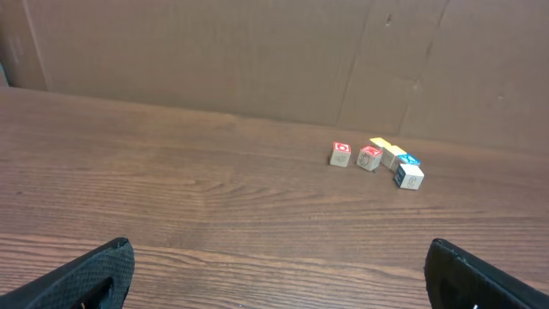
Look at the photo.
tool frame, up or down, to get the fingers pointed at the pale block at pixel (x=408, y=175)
It's down in the gripper's frame.
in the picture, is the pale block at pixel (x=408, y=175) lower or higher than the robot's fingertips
The pale block at pixel (x=408, y=175) is higher in the picture.
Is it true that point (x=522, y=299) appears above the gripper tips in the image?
No.
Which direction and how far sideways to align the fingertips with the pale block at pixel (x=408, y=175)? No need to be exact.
0.21m right or so.
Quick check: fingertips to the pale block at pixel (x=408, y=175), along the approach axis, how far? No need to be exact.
0.31m or so.
